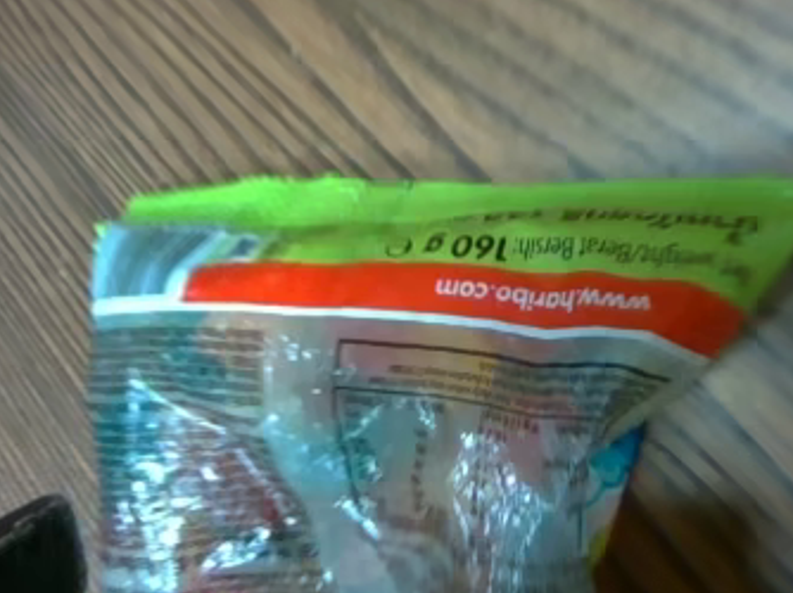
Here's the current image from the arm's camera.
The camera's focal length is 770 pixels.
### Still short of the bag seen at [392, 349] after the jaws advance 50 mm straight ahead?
No

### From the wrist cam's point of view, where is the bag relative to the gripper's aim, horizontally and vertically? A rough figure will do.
8 mm to the left / 12 mm up

